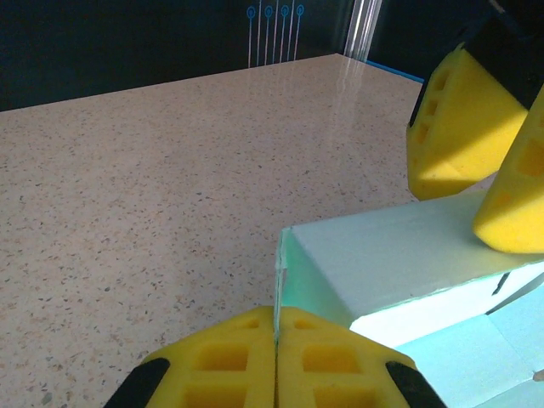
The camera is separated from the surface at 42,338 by eighteen centimetres.
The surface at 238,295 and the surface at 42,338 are eleven centimetres apart.
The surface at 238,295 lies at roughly twenty-one centimetres from the camera.
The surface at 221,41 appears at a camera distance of fifty-one centimetres.
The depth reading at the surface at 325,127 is forty-two centimetres.
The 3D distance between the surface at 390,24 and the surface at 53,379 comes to seventy-five centimetres.
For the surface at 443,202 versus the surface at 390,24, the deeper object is the surface at 390,24.
